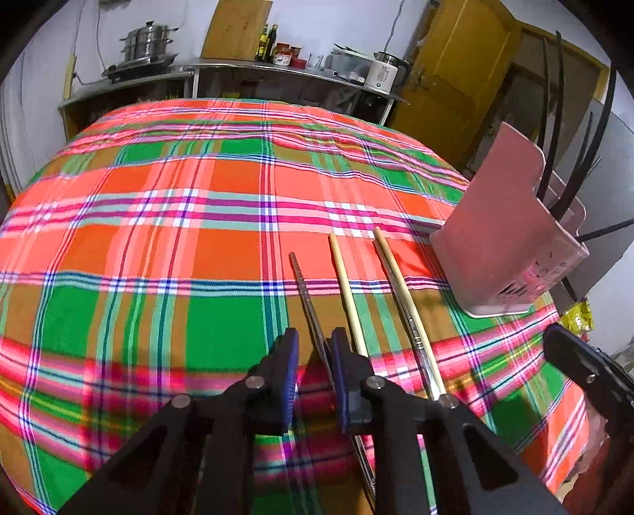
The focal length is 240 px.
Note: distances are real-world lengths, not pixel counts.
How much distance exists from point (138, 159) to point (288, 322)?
0.22 m

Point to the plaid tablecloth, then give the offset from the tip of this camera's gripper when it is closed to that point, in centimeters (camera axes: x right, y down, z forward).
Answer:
[159,258], offset (-9.5, -4.4, -0.1)

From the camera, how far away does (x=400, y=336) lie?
14.3 centimetres

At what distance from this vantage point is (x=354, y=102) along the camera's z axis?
4.136 ft

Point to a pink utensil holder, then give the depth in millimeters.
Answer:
[503,238], 135 millimeters

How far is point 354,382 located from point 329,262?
98 mm

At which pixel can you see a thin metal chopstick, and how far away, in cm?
[304, 294], 14.5 cm

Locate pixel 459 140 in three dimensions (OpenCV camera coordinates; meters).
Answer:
(1.144, -1.029, 1.441)

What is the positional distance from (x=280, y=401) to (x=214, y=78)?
1.46 metres

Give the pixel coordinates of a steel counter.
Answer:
[240,64]

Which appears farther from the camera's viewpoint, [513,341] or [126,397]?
[513,341]

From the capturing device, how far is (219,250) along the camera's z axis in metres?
0.15

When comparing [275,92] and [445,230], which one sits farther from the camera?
[275,92]

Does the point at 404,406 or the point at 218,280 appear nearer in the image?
the point at 404,406

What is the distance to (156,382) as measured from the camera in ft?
0.30

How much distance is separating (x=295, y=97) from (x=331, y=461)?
1.57 meters

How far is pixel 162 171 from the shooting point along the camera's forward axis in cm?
17.4

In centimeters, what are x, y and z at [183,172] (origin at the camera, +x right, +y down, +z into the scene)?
(-11.3, -8.8, 17.9)

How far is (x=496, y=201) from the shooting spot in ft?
0.46

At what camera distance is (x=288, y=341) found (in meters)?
0.11

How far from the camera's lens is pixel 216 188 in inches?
7.02

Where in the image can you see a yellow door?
[456,79]
